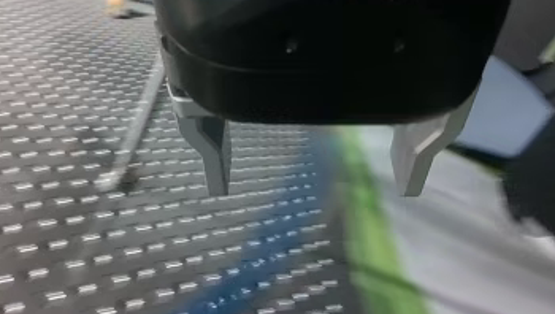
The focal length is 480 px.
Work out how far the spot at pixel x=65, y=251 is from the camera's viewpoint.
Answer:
8.2 inches
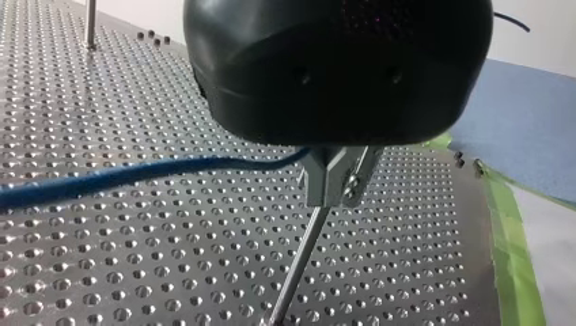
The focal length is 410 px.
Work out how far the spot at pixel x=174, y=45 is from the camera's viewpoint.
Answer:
26.5 inches
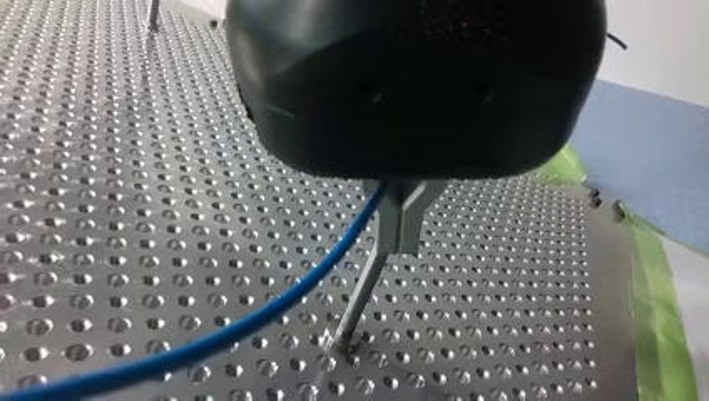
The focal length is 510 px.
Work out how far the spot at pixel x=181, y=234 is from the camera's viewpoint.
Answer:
10.8 inches
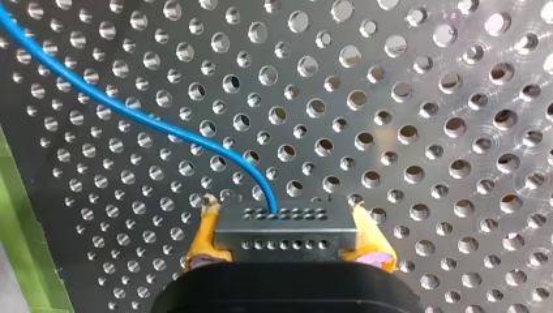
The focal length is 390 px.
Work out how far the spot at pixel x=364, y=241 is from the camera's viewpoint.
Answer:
4.5 inches
